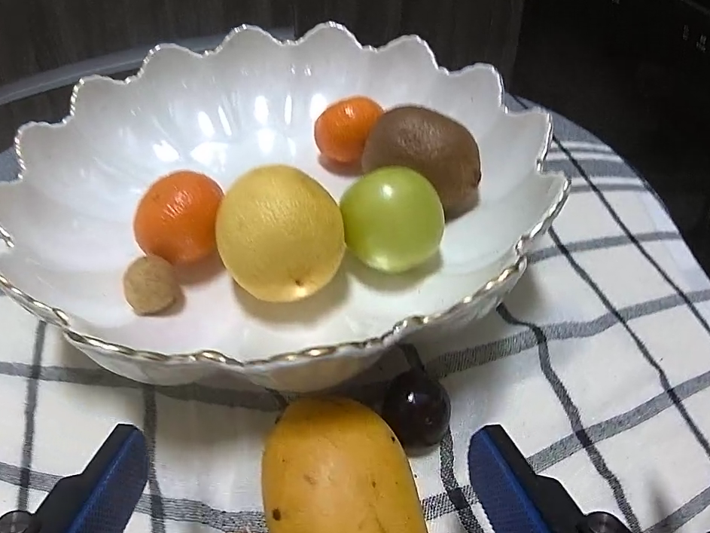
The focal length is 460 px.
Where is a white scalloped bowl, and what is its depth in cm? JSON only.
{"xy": [73, 246], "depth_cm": 21.5}
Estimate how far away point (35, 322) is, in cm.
21.2
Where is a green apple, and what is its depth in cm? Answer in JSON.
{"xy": [393, 219], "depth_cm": 18.8}
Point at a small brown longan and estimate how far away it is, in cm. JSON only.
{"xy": [152, 283], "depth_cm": 18.9}
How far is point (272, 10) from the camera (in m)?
0.639
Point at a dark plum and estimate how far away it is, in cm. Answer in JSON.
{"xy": [417, 408], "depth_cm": 15.8}
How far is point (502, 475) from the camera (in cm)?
9.0
